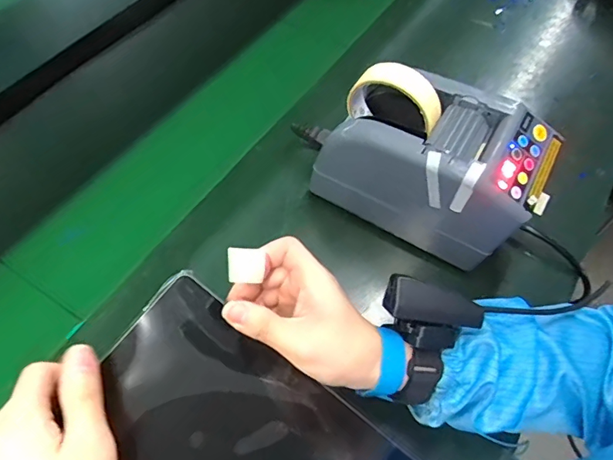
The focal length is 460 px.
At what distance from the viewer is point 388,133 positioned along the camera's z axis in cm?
40.1

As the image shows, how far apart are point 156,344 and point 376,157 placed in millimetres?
240

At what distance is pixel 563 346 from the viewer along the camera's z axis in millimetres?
348

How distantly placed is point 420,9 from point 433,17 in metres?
0.02

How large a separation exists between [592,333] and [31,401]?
398 mm

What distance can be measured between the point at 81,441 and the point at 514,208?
0.34 metres

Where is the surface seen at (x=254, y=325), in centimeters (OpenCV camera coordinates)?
(-3.5, 6.6, 31.5)

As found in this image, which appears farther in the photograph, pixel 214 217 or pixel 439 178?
pixel 214 217

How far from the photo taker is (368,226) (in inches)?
19.80

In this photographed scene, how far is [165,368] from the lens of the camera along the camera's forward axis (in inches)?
12.16

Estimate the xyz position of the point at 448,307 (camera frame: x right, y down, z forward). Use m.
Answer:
(0.104, 0.057, 0.331)

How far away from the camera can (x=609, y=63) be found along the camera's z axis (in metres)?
0.68

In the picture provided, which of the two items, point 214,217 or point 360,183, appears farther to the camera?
point 214,217

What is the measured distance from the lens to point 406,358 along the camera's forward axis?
333 mm

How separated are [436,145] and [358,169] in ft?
0.26

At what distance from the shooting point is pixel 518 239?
1.591ft

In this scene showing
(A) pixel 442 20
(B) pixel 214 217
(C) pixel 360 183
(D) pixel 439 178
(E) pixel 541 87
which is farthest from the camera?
(A) pixel 442 20

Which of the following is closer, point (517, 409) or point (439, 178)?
point (517, 409)

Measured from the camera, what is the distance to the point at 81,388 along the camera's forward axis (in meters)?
0.27

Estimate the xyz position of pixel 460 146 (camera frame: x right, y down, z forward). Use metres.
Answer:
(0.135, -0.074, 0.395)

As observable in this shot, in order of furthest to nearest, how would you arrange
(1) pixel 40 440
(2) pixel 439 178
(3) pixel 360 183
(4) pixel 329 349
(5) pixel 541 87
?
(5) pixel 541 87, (3) pixel 360 183, (2) pixel 439 178, (4) pixel 329 349, (1) pixel 40 440

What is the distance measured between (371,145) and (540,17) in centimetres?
50.3

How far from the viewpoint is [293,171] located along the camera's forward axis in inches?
21.55
